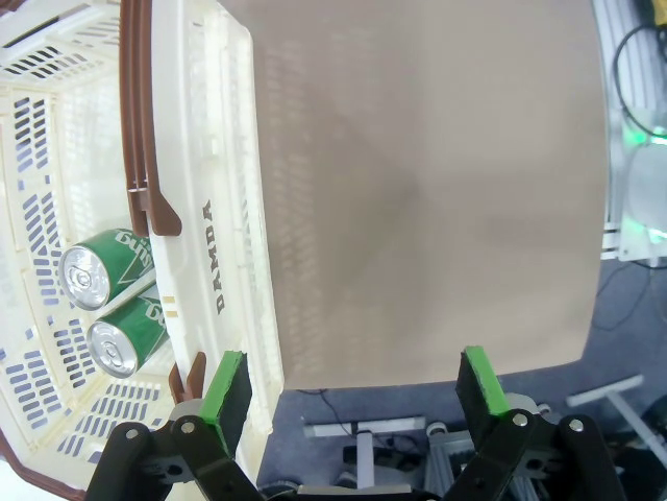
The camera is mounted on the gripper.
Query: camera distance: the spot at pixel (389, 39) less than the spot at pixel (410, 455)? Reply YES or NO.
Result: YES
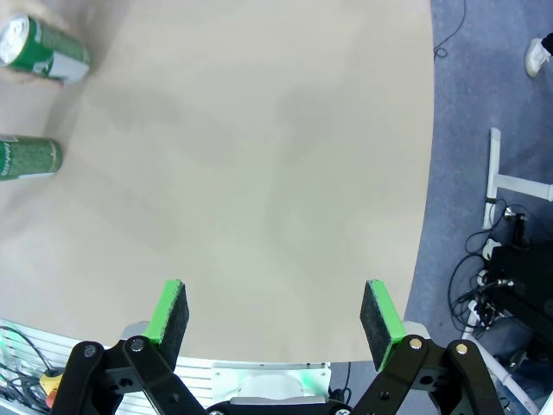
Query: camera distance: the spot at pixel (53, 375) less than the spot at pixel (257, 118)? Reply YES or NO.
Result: NO
